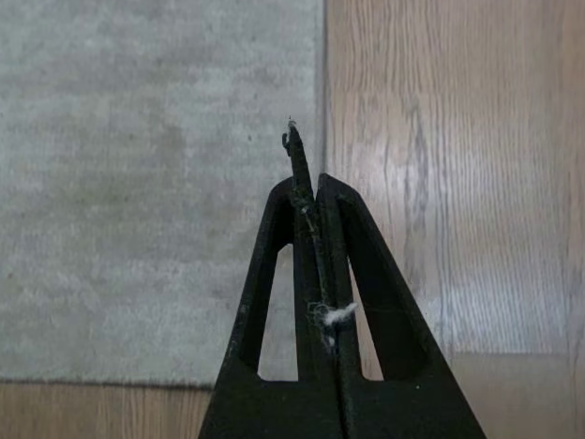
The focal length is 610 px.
What's the range from the camera to pixel (138, 401)? roughly 644mm
the camera and pixel (457, 9) more than 1200mm apart? Yes or no? no
What's the length of the vector from pixel (457, 9) to pixel (576, 21)? roughly 144mm
How far away from the viewer does pixel (576, 21) sit? roughly 748mm
How much distance separates the camera from pixel (9, 250)? roughly 663mm
What's the distance from my viewpoint to pixel (285, 22)? roughly 724mm
What is the true 3D distance from pixel (285, 22) to pixel (27, 128)? roughly 327mm
I'd like the distance from the camera to pixel (449, 280). roughly 683mm
